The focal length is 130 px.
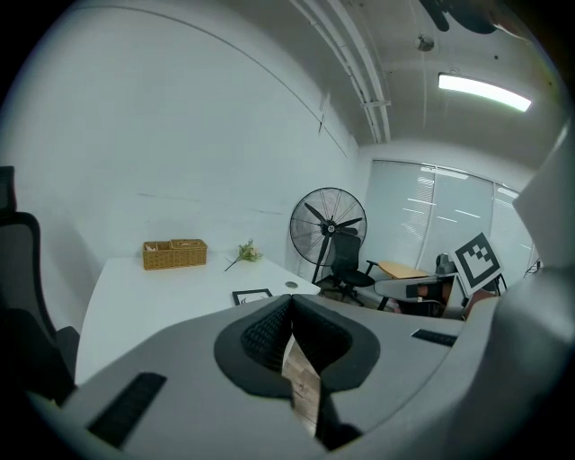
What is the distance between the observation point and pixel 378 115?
1379 millimetres

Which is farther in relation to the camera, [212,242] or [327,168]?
[327,168]

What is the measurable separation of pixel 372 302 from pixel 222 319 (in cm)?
251.1

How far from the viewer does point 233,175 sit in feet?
2.49

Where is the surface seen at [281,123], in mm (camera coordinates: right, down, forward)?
(-47, -816, 887)

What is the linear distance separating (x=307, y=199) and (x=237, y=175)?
2.182 ft

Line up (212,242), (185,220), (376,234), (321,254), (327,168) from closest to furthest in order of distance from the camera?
(185,220)
(212,242)
(321,254)
(327,168)
(376,234)

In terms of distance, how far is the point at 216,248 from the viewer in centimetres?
79.0

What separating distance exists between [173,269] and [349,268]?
2.06 meters

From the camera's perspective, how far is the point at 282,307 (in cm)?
8.9

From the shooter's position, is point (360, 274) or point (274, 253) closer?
point (274, 253)

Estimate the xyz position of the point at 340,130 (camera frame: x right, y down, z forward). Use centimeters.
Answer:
(73.0, -135.4, 154.5)

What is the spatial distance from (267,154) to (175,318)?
1.01 m

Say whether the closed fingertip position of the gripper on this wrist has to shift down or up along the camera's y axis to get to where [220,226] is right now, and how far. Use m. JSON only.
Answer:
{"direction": "up", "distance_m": 0.068}

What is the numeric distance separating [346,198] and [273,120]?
0.90 meters

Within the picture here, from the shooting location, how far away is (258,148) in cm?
82.3

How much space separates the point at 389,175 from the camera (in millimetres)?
1827

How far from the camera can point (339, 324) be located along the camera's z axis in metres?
0.06

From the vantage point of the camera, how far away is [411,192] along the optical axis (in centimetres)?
161.8

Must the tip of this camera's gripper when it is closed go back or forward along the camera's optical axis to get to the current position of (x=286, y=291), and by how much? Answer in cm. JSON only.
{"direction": "forward", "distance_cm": 46.6}

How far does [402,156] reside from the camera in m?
1.67

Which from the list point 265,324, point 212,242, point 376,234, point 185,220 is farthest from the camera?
point 376,234

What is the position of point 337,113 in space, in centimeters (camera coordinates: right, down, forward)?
(65.5, -153.0, 140.5)

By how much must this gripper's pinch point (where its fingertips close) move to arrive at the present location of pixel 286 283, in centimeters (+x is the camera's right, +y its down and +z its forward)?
(-1.6, 21.7, 53.6)

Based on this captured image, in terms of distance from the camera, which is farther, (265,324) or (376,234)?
(376,234)

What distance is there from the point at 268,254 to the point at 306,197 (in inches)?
24.49

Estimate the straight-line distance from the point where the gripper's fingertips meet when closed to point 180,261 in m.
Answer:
0.66
